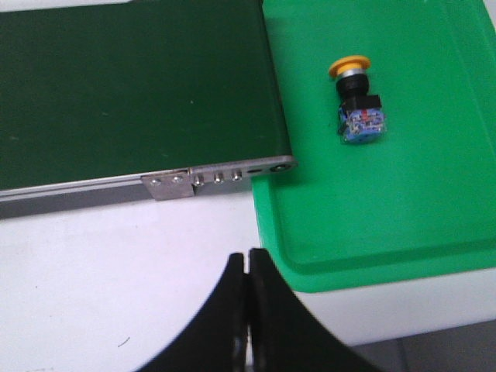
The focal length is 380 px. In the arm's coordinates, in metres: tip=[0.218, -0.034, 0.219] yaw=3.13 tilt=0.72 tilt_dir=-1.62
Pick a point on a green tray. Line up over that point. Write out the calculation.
Green tray: pixel (395, 208)
Going straight down, the gripper lands at: (247, 305)
Gap right in the image ≈ 0.132 m
Gap up in the image ≈ 0.079 m
Image right, in the arm's axes = (cos(yaw), sin(yaw)) = (cos(3.13), sin(3.13)) = (-1.000, 0.012)
Image up, in the arm's axes = (-sin(yaw), cos(yaw)) = (-0.012, -1.000)
Move = gap right · image right + gap up · image up = 0.132 · (-1.000, 0.012) + 0.079 · (-0.012, -1.000) = (-0.133, -0.077) m
New position = tip + move = (0.218, -0.034) + (-0.133, -0.077) = (0.085, -0.111) m
Distance to move = √((-0.133)² + (-0.077)²) = 0.154 m
Already lined up (within 0.02 m)? 0.154 ≥ 0.02, so no
